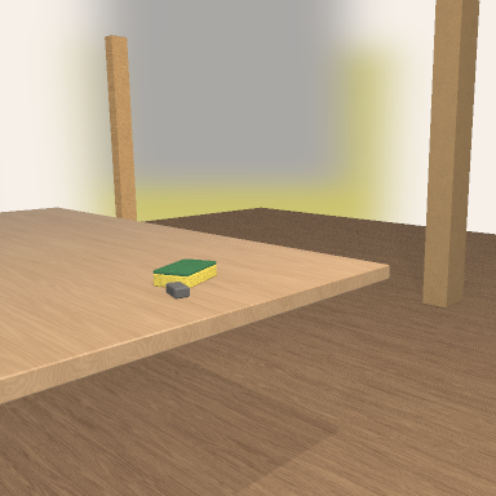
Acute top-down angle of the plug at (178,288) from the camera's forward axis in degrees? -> 26
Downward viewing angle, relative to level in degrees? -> 11
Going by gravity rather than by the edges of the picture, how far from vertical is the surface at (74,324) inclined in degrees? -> 90
